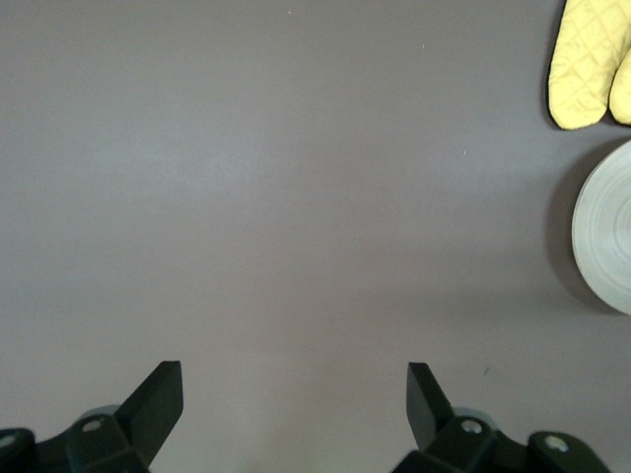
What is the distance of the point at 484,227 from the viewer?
0.63 m

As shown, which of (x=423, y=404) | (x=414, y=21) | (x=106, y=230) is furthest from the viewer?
(x=106, y=230)

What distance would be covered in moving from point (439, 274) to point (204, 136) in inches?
17.73

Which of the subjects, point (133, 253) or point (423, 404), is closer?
point (423, 404)

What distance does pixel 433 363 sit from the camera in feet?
2.16

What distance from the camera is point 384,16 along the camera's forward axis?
0.60 metres

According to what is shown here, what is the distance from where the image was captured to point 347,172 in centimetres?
62.5

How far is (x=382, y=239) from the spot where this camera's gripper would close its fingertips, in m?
0.49

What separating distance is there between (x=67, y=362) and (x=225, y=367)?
0.912 feet

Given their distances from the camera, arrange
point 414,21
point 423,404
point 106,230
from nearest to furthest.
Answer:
point 423,404 → point 414,21 → point 106,230

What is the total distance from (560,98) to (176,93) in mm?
610

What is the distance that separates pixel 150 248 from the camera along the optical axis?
2.105 feet

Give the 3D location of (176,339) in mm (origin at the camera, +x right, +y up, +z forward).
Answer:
(-245, -171, 658)

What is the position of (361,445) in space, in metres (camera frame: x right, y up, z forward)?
(0.076, -0.365, 0.675)

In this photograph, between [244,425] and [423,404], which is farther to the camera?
[244,425]

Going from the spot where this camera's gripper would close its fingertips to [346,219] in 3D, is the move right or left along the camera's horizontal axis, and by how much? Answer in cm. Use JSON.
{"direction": "right", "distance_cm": 5.6}

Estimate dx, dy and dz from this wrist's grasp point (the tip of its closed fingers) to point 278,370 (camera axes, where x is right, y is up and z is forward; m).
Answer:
(-0.059, -0.162, 0.498)

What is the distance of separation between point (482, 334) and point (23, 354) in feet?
2.62

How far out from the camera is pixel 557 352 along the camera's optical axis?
65.5 centimetres

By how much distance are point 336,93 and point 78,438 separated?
0.59 m

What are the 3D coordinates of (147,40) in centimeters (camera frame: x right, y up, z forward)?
(-27.4, 32.1, 60.7)

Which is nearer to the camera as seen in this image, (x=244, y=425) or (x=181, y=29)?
(x=181, y=29)

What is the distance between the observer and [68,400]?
2.203 ft

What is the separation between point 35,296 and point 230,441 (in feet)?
1.39

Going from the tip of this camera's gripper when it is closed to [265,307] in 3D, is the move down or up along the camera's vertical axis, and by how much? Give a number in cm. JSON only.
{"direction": "down", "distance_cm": 5.2}

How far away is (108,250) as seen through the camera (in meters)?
0.64

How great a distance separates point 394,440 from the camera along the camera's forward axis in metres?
0.67
